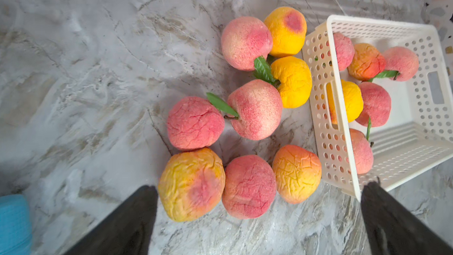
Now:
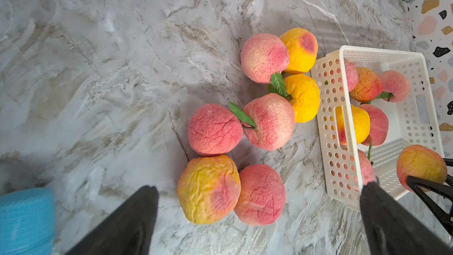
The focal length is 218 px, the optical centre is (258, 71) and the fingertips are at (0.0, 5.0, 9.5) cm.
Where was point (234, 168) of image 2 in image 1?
[216, 162]
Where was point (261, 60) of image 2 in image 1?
[239, 45]
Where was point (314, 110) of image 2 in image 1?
[305, 93]
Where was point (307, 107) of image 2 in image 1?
[297, 91]
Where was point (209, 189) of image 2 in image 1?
[186, 185]
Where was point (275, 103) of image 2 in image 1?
[257, 90]
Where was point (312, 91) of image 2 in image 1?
[301, 73]
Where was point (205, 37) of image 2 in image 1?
[182, 27]
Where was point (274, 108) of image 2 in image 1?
[256, 95]
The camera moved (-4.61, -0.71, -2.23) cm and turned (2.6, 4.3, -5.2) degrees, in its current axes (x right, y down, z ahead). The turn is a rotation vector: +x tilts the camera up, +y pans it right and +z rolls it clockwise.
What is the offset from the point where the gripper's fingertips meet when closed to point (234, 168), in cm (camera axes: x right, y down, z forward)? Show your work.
Match in image 1: (216, 162)
Lens distortion: small
Corrected for the turn = (216, 162) rotated by (-2.6, -4.3, 5.2) degrees = (189, 171)
Shift in x = 189 - 234 = -45 px
Pixels from centre = 189 - 258 = -69 px
Depth = (focal length * move right - pixels from centre * move ahead) / shift = (218 * (-4.61) - (-69) * (-2.23)) / (-45) = (-1004.98 - 153.87) / (-45) = -1158.85 / (-45) = 25.8 cm
Right of the camera ≈ -2.9 cm
Down from the camera ≈ 10.8 cm
From the fingertips = (right, down, depth) - fingertips = (-2.9, 10.8, 25.8) - (0.0, 5.0, 9.5) = (-2.9, 5.8, 16.3) cm
If I closed now, would that point be between the fingertips? no
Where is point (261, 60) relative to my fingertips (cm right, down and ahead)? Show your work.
Match in image 1: (239, 45)
Lens distortion: small
Corrected for the turn = (239, 45) rotated by (-2.6, -4.3, 5.2) degrees = (225, 52)
Shift in x = 225 - 261 = -36 px
Pixels from centre = 225 - 258 = -33 px
Depth = (focal length * move right - pixels from centre * move ahead) / shift = (218 * (-4.61) - (-33) * (-2.23)) / (-36) = (-1004.98 - 73.59) / (-36) = -1078.57 / (-36) = 30.0 cm
Right of the camera ≈ 0.4 cm
Down from the camera ≈ -1.3 cm
From the fingertips = (right, down, depth) - fingertips = (0.4, -1.3, 30.0) - (0.0, 5.0, 9.5) = (0.4, -6.3, 20.5) cm
If I closed now, would that point be between the fingertips? no
